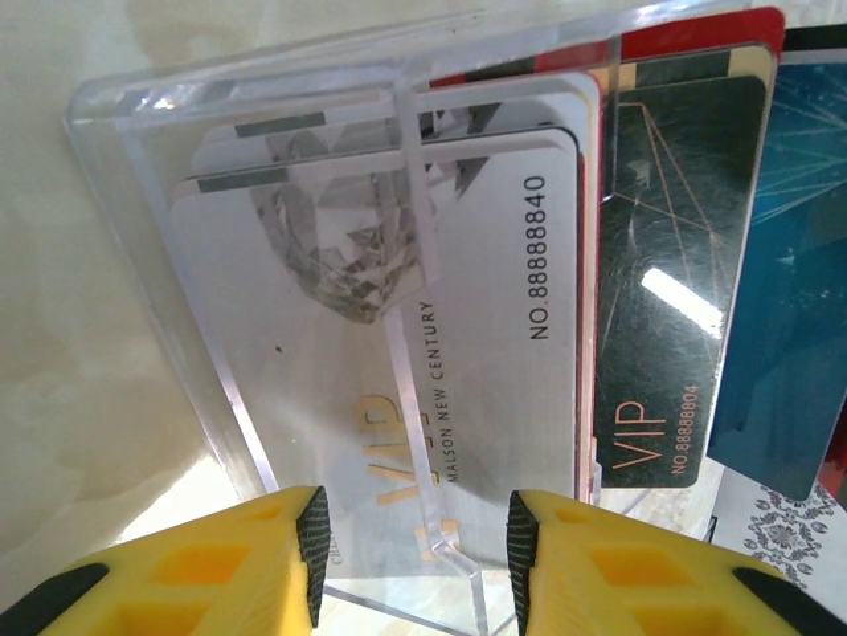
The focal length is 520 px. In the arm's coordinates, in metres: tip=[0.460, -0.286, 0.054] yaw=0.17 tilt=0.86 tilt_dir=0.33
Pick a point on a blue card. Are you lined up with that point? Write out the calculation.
Blue card: at (784, 380)
Spot straight below the gripper: (412, 508)
Offset right in the picture ≈ 0.057 m
Offset up in the picture ≈ 0.020 m
Picture right, in the arm's axes = (cos(yaw), sin(yaw)) = (cos(0.17), sin(0.17)) = (0.986, 0.169)
Picture up, in the arm's axes = (-sin(yaw), cos(yaw)) = (-0.169, 0.986)
Move = offset right × picture right + offset up × picture up = 0.057 × (0.986, 0.169) + 0.020 × (-0.169, 0.986) = (0.053, 0.029) m
Target = tip + move = (0.460, -0.286) + (0.053, 0.029) = (0.513, -0.257) m
Length of the move = √(0.053² + 0.029²) = 0.060 m
Lined up (within 0.02 m)? 0.060 ≥ 0.02, so no
